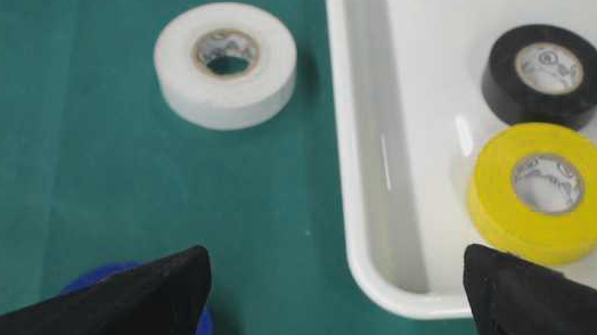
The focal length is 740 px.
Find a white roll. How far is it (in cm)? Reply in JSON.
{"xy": [211, 37], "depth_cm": 40.9}
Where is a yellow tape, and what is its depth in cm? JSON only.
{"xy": [548, 238], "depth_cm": 35.4}
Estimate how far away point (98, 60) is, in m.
0.41
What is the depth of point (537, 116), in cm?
39.4
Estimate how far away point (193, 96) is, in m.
0.39
